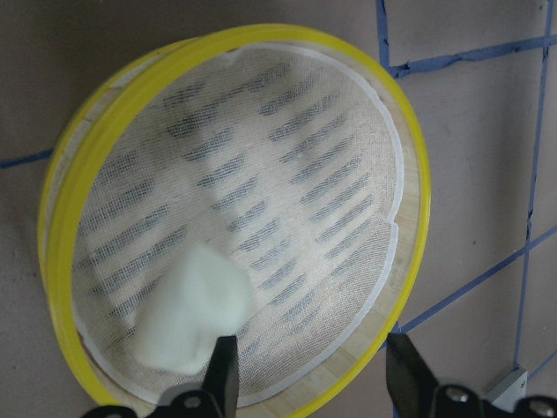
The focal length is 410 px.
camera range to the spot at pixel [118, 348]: 21 cm
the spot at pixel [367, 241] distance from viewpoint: 28 cm
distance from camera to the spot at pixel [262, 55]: 22 cm
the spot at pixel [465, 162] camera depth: 38 cm
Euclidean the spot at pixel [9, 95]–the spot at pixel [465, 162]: 36 cm
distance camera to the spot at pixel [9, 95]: 18 cm
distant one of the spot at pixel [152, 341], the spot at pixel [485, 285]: the spot at pixel [485, 285]
